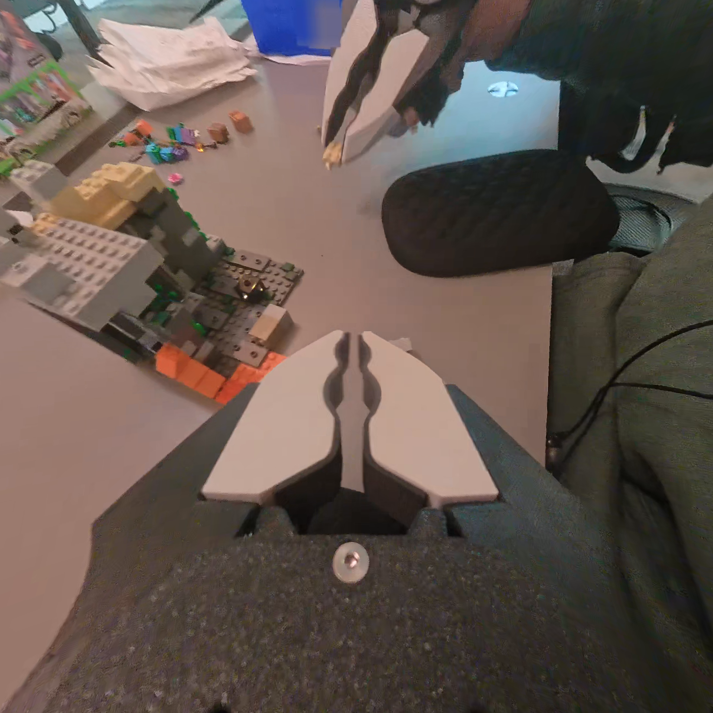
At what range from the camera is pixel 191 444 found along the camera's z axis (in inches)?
2.89

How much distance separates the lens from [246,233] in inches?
11.53

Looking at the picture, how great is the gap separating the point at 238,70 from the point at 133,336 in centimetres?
49.7

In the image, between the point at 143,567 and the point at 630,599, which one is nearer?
the point at 143,567

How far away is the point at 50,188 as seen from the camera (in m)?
0.158

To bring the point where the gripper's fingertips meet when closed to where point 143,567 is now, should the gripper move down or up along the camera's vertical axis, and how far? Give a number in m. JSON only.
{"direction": "down", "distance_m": 0.045}

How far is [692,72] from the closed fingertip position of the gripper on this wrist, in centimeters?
34.5

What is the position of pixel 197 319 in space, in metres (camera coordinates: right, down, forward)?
(-0.127, -0.029, 0.239)

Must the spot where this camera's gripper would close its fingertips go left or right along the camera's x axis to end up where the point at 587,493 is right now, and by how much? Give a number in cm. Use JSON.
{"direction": "right", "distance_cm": 11.7}

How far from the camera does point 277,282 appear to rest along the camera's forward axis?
9.91 inches

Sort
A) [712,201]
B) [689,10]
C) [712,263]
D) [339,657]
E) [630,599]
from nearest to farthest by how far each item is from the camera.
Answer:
[339,657]
[630,599]
[712,263]
[712,201]
[689,10]

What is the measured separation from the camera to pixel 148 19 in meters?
3.118

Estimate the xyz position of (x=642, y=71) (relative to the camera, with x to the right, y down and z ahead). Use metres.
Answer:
(0.229, -0.228, 0.240)

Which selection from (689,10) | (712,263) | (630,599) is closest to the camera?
(630,599)

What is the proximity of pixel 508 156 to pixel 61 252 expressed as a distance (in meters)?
0.337

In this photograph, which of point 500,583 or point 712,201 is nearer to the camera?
point 500,583

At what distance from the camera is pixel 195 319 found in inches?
9.46

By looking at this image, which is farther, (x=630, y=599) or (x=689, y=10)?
(x=689, y=10)

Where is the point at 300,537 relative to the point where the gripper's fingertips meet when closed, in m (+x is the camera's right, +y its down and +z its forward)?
(-0.008, 0.041, -0.092)

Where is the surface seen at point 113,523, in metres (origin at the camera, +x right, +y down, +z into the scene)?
(-0.144, 0.099, 0.177)

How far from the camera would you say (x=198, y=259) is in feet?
0.832

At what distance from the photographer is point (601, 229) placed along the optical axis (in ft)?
0.755

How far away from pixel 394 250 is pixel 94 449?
264mm

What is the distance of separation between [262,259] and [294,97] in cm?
32.1

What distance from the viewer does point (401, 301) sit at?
23.5 centimetres

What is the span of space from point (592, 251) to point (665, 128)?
0.915 metres

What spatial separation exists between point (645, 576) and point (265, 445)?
0.544 ft
